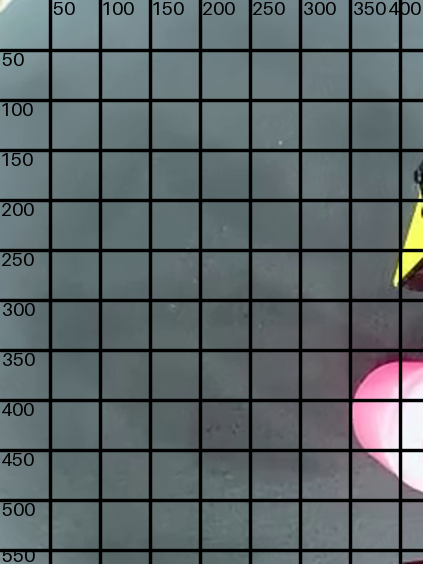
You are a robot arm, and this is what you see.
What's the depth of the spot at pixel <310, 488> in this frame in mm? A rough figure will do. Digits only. 119
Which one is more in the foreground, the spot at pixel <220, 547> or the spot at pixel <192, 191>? spot at pixel <220, 547>
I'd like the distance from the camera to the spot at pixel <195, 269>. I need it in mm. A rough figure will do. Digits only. 148
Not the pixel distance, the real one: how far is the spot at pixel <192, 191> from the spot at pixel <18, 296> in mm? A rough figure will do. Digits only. 95
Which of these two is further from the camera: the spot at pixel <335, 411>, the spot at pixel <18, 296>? spot at pixel <18, 296>
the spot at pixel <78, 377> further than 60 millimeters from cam Yes.
